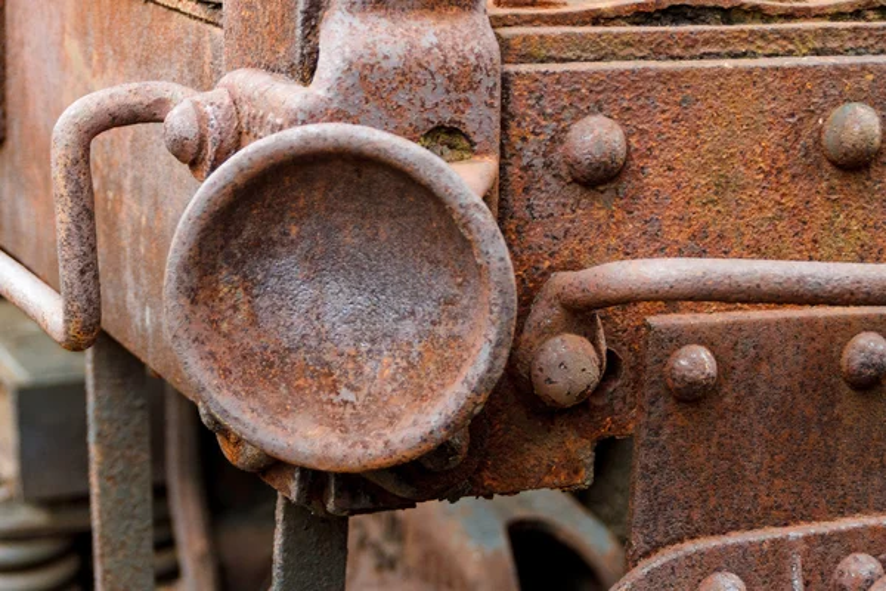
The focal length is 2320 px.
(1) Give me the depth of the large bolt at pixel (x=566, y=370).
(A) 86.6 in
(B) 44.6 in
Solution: B
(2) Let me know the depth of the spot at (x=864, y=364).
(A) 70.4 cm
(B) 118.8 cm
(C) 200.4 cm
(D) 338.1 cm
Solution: B
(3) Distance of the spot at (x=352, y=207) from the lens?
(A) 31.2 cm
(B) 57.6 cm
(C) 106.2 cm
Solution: C
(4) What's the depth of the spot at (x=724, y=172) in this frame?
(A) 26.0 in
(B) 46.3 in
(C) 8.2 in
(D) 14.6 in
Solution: B
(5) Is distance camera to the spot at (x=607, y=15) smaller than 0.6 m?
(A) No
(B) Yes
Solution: A
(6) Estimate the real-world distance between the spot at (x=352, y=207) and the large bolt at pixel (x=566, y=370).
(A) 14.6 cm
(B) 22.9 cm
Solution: A
